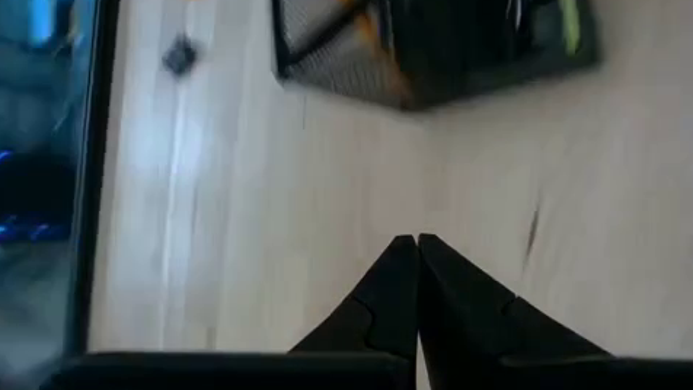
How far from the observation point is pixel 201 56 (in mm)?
408

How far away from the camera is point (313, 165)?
1.048 ft

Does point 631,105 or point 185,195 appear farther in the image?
point 185,195

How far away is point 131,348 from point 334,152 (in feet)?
1.015

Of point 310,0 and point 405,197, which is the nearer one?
point 310,0

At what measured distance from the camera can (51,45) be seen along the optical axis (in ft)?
8.899

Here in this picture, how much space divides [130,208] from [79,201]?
0.317ft

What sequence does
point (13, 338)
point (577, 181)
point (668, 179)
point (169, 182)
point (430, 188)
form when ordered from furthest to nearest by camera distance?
point (13, 338) → point (169, 182) → point (430, 188) → point (577, 181) → point (668, 179)

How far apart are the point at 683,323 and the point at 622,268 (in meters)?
0.029

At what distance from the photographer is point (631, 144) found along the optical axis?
19.8 centimetres

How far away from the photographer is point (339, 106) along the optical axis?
306mm

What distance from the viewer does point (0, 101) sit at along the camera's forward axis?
8.436 ft

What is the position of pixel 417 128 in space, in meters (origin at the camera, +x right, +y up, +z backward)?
(0.041, 0.038, -0.268)

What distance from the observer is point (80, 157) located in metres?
0.536

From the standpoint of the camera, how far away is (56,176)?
2.695 meters

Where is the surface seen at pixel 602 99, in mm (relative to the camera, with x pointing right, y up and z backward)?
(115, 43, -206)

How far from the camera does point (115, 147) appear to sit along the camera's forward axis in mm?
504

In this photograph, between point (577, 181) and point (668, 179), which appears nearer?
point (668, 179)

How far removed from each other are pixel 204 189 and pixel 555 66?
0.292m

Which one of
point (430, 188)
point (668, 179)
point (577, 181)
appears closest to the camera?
point (668, 179)

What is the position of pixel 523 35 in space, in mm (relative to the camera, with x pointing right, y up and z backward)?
(83, 75, -215)

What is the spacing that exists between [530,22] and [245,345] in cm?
28.9

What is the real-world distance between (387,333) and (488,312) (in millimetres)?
16
